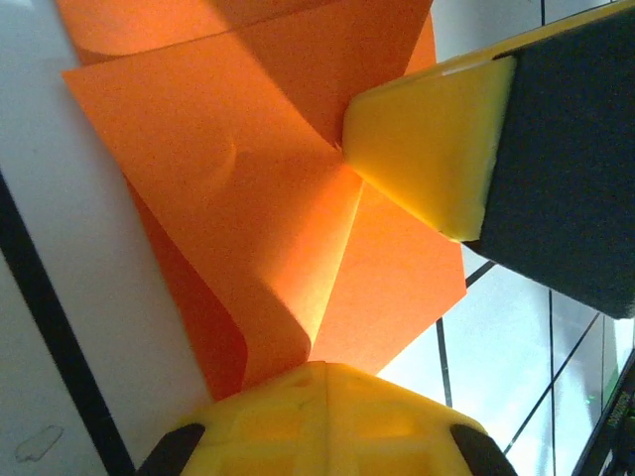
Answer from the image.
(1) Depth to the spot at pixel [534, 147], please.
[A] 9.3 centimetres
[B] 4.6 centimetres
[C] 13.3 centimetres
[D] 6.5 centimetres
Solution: D
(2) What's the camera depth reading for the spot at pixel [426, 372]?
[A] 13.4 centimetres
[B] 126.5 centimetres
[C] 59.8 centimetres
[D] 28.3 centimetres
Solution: A
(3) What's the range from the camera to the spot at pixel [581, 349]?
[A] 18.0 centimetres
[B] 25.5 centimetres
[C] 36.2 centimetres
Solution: B
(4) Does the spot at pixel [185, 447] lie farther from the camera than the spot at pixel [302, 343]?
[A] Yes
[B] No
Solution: B
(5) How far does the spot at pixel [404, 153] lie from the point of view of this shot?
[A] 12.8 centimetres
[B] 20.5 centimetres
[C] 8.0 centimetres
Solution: C
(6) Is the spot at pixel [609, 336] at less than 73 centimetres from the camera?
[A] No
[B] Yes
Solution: B
